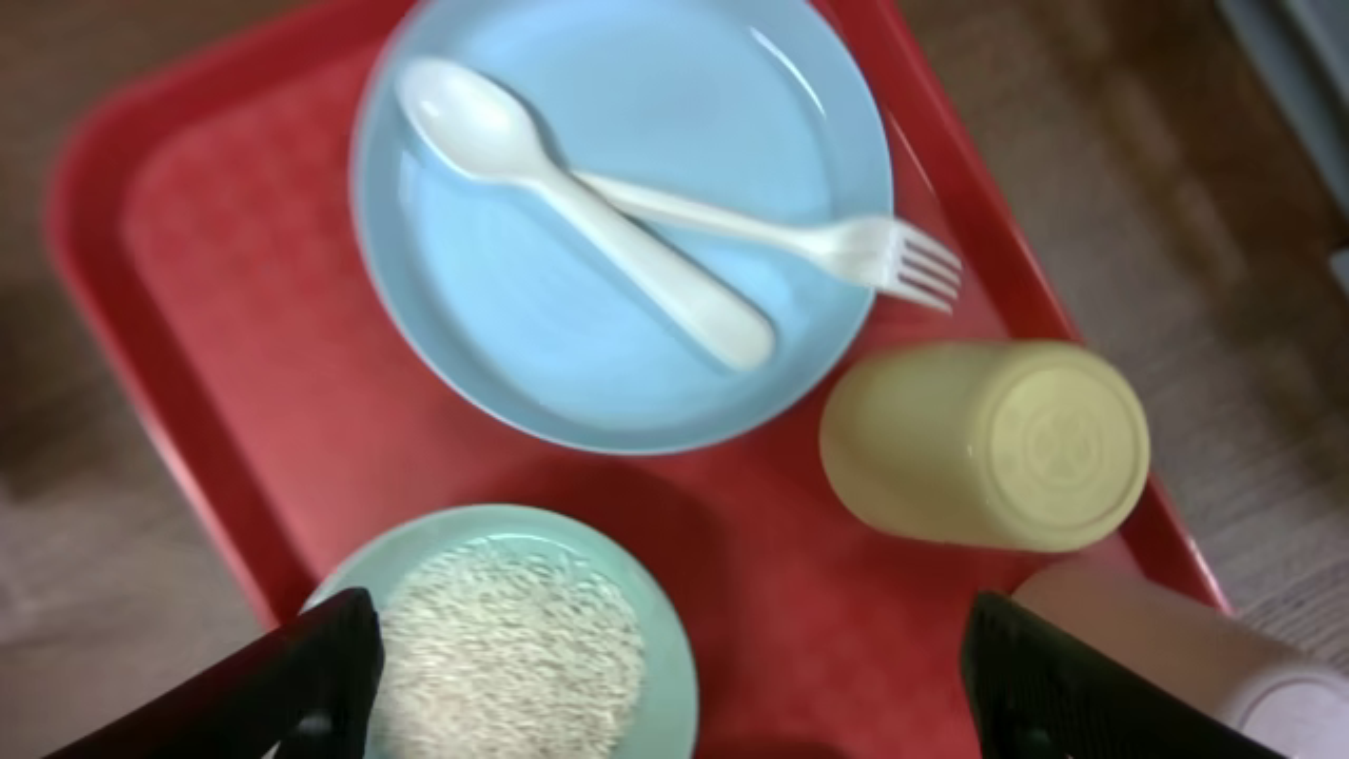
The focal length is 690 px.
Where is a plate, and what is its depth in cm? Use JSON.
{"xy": [530, 317], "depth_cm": 24.4}
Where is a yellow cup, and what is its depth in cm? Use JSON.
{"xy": [981, 448], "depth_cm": 17.6}
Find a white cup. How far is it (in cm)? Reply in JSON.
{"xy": [1202, 641], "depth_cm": 19.7}
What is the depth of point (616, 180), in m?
0.246
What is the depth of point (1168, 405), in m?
0.279
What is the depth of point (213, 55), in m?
0.229
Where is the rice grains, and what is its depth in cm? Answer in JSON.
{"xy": [509, 641], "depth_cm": 22.9}
